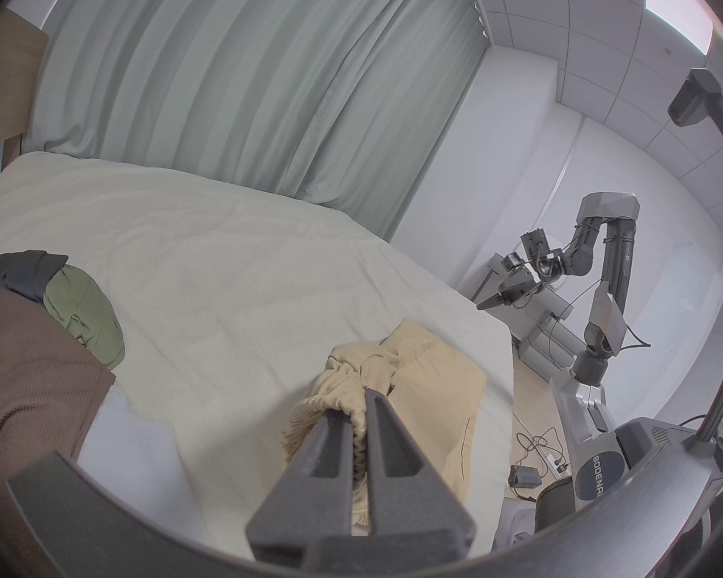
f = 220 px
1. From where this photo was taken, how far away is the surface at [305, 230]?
82 centimeters
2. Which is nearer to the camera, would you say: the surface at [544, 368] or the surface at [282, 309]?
The surface at [282, 309]
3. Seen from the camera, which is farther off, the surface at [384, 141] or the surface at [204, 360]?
The surface at [384, 141]
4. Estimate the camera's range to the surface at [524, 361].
198 centimeters
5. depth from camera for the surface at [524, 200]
206 centimeters
